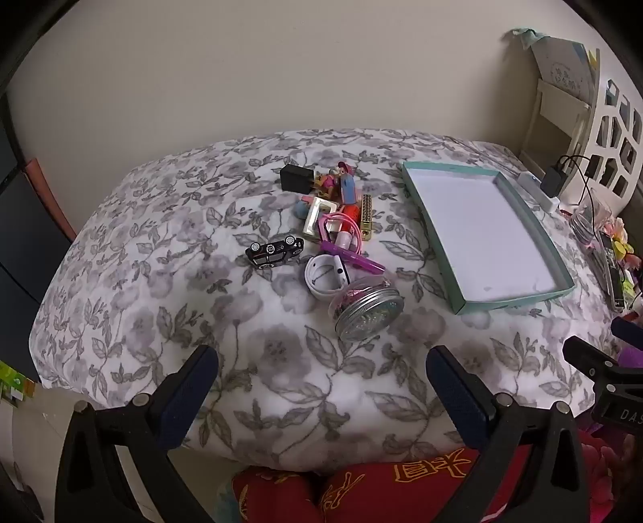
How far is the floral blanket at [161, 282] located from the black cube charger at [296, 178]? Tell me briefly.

About 26.7 centimetres apart.

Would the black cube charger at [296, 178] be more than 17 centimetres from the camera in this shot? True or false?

True.

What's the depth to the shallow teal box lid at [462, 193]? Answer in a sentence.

That's 37.6 centimetres.

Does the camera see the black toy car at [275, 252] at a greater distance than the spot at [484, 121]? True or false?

False.

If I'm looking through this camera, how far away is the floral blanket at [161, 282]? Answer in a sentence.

I'd estimate 31.1 centimetres.

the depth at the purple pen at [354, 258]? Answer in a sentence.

It's about 28.2 centimetres away.

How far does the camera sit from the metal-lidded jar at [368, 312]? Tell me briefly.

Close to 20.8 centimetres.

